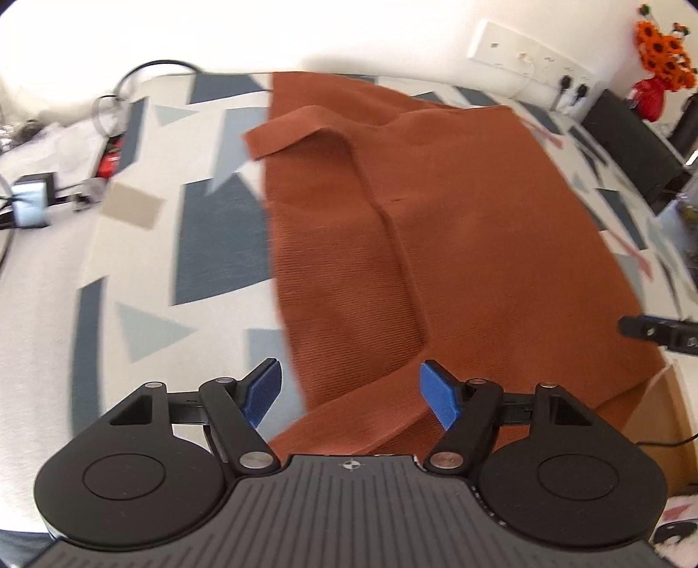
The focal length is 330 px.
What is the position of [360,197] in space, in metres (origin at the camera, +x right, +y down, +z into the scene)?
(0.010, -0.080, 0.285)

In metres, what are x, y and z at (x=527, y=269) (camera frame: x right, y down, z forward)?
(0.169, -0.016, 0.275)

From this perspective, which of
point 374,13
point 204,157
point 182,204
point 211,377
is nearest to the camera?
point 211,377

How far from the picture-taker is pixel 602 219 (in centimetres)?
38.8

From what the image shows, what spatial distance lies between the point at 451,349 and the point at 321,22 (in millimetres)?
481

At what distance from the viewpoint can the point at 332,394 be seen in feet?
0.66

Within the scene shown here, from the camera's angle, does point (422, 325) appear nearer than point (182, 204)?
Yes

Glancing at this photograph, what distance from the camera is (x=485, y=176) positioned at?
13.45 inches

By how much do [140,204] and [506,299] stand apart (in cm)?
34.2

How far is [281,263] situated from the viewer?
0.780 ft

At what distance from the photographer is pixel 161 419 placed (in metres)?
0.07

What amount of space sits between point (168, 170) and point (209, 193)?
67 mm

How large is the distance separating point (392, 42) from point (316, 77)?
0.596ft

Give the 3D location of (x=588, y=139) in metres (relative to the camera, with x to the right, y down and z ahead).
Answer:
(0.610, -0.375, 0.594)

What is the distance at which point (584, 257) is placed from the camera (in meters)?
0.31

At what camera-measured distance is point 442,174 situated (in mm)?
325

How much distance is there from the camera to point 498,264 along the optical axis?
0.882 feet

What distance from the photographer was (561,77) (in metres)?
0.54

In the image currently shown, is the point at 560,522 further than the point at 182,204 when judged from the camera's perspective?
No

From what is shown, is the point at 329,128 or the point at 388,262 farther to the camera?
the point at 329,128

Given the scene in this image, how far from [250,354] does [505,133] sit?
45.5 cm

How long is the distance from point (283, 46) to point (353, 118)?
19.0 cm

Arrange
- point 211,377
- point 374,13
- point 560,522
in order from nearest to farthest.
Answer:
point 560,522, point 211,377, point 374,13
